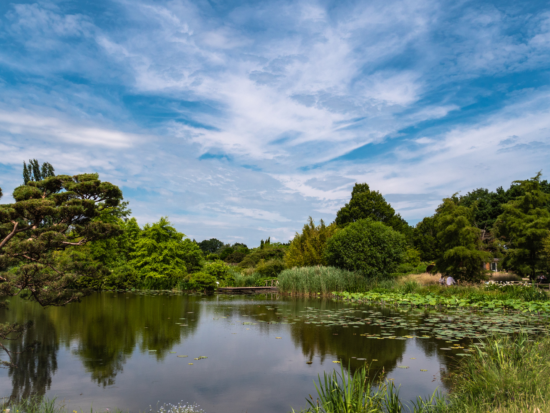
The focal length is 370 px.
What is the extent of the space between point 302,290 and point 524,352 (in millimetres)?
18002

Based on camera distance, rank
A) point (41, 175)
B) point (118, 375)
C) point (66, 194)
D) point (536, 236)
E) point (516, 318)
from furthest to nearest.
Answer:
point (41, 175), point (536, 236), point (516, 318), point (66, 194), point (118, 375)

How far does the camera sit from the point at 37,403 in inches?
208

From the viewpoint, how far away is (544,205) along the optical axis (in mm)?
36693

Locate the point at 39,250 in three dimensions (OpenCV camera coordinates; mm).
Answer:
(-5193, 966, 8122)

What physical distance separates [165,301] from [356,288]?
37.1 feet

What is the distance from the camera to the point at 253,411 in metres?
5.05

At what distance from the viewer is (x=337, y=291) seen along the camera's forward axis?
22.5 meters

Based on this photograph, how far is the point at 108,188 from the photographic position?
31.9 feet

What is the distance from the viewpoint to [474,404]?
4.25 m

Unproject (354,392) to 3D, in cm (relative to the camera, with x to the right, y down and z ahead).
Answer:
(90, 211, 414)

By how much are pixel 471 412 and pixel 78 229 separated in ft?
30.7

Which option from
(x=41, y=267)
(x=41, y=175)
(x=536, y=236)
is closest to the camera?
(x=41, y=267)

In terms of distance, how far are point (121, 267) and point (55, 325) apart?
1793 centimetres

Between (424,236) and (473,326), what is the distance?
122ft

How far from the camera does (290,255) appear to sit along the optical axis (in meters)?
30.8

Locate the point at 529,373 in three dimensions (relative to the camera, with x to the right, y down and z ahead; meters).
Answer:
(3.21, 2.11, 4.58)

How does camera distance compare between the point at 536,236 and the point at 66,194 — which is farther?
the point at 536,236

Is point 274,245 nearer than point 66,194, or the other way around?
point 66,194

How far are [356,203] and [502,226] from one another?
13513mm

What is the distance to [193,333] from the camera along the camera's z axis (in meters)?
10.6

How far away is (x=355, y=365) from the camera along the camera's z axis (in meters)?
6.94

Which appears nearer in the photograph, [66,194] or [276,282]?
[66,194]
